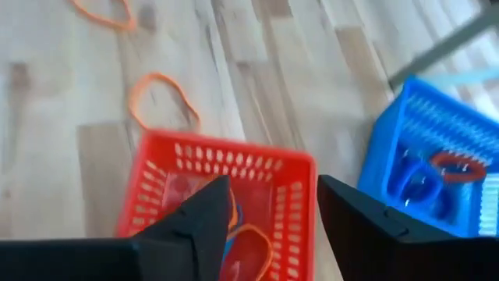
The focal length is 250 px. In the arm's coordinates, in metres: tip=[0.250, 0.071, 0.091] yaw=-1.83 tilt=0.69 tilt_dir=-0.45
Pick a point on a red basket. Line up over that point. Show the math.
Red basket: pixel (257, 195)
Where the gripper would land: (249, 202)
Error right in the image: about 0.007 m
Error up in the image: about 0.005 m
Image right, in the arm's axes = (cos(yaw), sin(yaw)) = (cos(-1.83), sin(-1.83)) = (-0.256, -0.967)
Image up, in the arm's axes = (-sin(yaw), cos(yaw)) = (0.967, -0.256)
Move = error right * image right + error up * image up = 0.007 * (-0.256, -0.967) + 0.005 * (0.967, -0.256) = (0.003, -0.008) m
Goal = tip + move = (0.250, 0.071) + (0.003, -0.008) = (0.253, 0.063) m
Length of the move = sqrt(0.003^2 + (-0.008)^2) = 0.009 m
Lined up before the move (within 0.02 m)? 0.009 < 0.02, so yes
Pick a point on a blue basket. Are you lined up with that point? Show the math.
Blue basket: pixel (437, 156)
Where the gripper would land: (249, 202)
Error right in the image: about 0.189 m
Error up in the image: about 0.046 m
Image right, in the arm's axes = (cos(yaw), sin(yaw)) = (cos(-1.83), sin(-1.83)) = (-0.256, -0.967)
Image up, in the arm's axes = (-sin(yaw), cos(yaw)) = (0.967, -0.256)
Move = error right * image right + error up * image up = 0.189 * (-0.256, -0.967) + 0.046 * (0.967, -0.256) = (-0.004, -0.195) m
Goal = tip + move = (0.250, 0.071) + (-0.004, -0.195) = (0.246, -0.124) m
Length of the move = sqrt((-0.004)^2 + (-0.195)^2) = 0.195 m
Lined up (within 0.02 m)? 0.195 >= 0.02, so no
